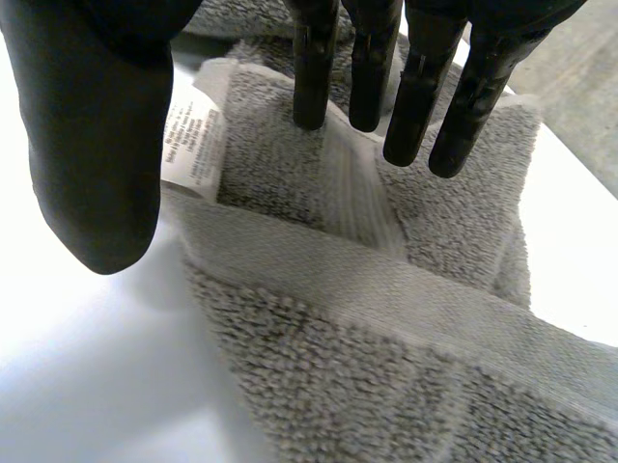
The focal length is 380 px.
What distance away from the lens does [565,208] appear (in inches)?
18.08

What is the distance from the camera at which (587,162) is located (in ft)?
1.95

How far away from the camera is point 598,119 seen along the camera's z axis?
1.896 feet

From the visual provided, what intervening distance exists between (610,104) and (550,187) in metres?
0.22

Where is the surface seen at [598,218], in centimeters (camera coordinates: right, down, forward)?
(37.8, -1.3, 48.6)

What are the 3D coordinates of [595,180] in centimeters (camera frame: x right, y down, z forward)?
(43.7, -7.2, 56.8)

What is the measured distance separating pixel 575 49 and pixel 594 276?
399 mm

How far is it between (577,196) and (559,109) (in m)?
0.20

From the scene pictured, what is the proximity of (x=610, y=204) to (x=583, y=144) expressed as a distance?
0.12 meters

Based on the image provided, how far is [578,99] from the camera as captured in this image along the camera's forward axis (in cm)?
59.2

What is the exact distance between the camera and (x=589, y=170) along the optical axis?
59.1 centimetres

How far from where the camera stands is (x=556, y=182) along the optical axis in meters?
0.49

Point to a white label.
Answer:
[193,135]

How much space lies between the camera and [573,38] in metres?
0.59

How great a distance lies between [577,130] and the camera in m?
0.60

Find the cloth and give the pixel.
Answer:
(367, 367)
